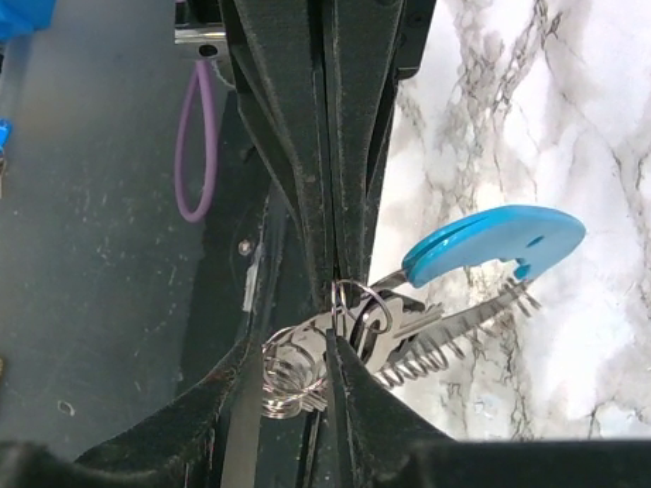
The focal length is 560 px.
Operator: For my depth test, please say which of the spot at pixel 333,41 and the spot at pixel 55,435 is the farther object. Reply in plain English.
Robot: Of the spot at pixel 333,41 and the spot at pixel 55,435, the more remote from the camera is the spot at pixel 55,435.
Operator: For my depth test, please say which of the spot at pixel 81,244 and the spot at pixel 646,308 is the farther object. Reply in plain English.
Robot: Of the spot at pixel 81,244 and the spot at pixel 646,308, the more remote from the camera is the spot at pixel 81,244.
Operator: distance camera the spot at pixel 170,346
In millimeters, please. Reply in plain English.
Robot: The spot at pixel 170,346 has a depth from the camera of 453 millimeters.
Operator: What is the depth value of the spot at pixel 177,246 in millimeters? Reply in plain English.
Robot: The spot at pixel 177,246 appears at a camera distance of 472 millimeters.
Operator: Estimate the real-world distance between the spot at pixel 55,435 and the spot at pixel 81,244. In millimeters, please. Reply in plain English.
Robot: Going straight from the spot at pixel 55,435 to the spot at pixel 81,244 covers 182 millimeters.
